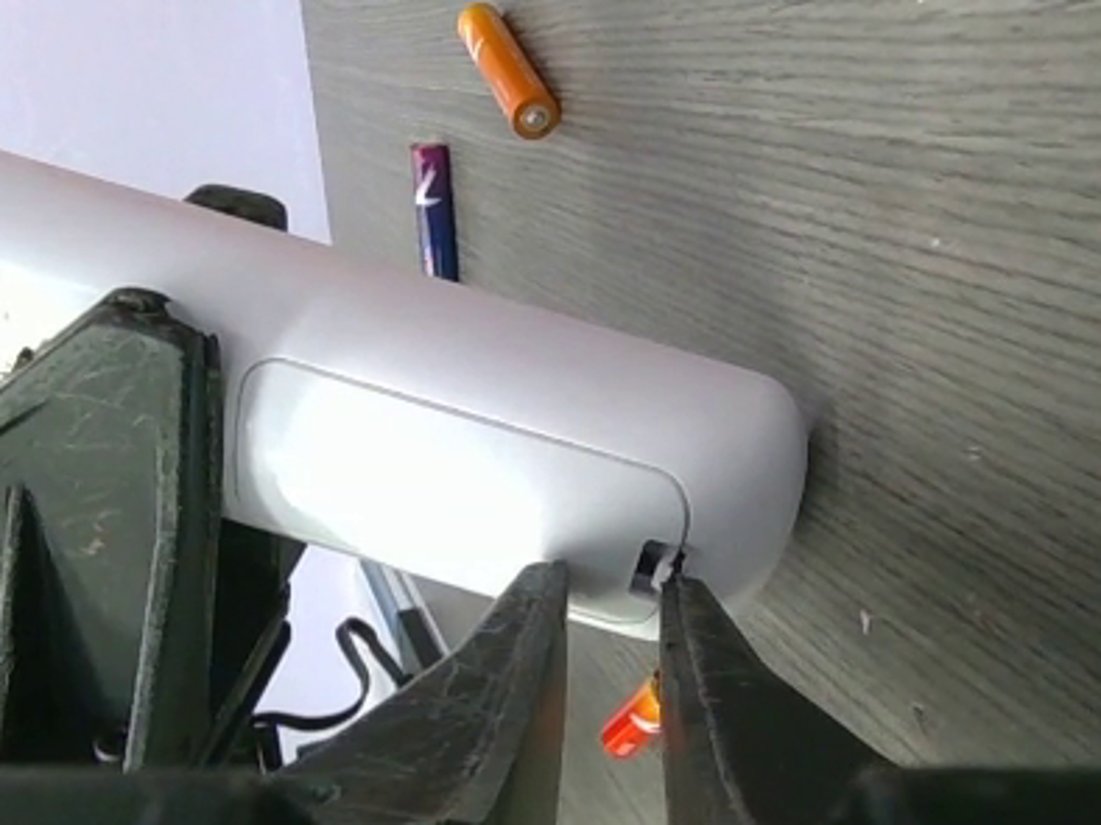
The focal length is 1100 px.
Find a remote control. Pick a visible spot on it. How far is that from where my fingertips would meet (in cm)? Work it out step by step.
Where the fingertips would meet: pixel (609, 593), depth ≈ 14.9 cm
Remote control: pixel (484, 423), depth ≈ 14.0 cm
Ahead = object depth - fingertip depth = 14.0 - 14.9 = -0.9 cm
Right of the fingertips ≈ -1.6 cm
Down from the fingertips ≈ -2.3 cm
Straight-line distance = √(ahead² + right² + down²) = √((-0.9)² + (-1.6)² + (-2.3)²) = 2.9 cm
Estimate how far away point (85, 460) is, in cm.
13.8
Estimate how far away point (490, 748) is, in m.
0.08
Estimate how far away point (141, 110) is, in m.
0.58
